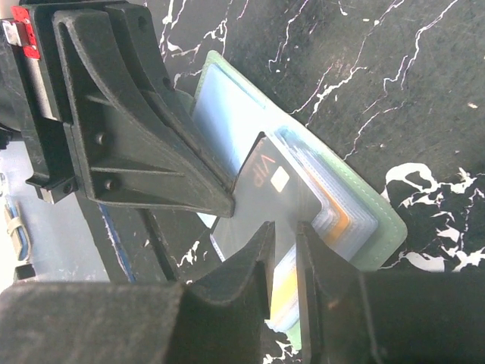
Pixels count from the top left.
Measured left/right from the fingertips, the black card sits 0.6 centimetres to the left.
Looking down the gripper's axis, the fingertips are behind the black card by 2.1 centimetres.
